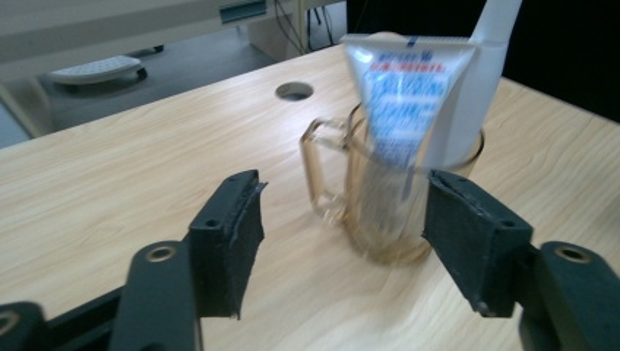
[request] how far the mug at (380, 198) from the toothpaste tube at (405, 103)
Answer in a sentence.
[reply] The distance of the mug at (380, 198) from the toothpaste tube at (405, 103) is about 2.3 in.
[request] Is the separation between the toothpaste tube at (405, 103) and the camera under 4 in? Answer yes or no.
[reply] no
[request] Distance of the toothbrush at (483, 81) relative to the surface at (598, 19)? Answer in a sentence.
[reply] The toothbrush at (483, 81) lies at a distance from the surface at (598, 19) of about 35.7 in.
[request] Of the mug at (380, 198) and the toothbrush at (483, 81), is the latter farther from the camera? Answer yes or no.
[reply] no
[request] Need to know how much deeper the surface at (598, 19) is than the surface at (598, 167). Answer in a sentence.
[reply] Relative to the camera, the surface at (598, 19) is deeper than the surface at (598, 167) by 17.5 in.
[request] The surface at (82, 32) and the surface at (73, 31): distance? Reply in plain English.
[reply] Straight-line distance, the surface at (82, 32) to the surface at (73, 31): 1.0 in.
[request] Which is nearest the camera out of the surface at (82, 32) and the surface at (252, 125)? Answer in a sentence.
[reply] Looking at the surface at (82, 32) and the surface at (252, 125), what sits nearer the lens is the surface at (252, 125).
